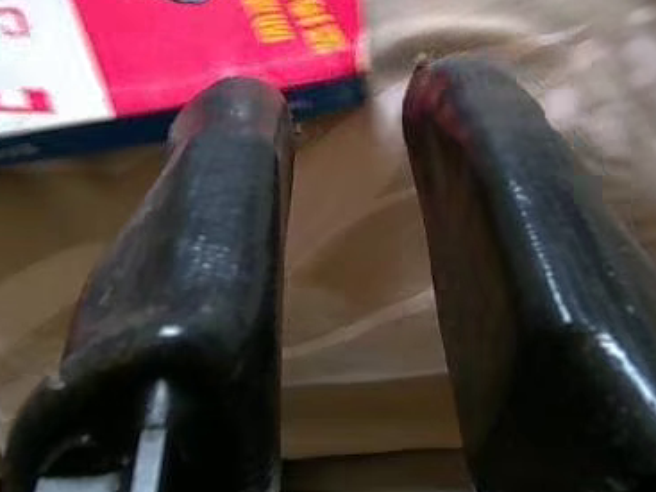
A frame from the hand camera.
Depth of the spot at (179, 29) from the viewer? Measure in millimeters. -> 145
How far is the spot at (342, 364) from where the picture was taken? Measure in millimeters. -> 170
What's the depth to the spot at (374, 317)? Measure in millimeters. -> 160
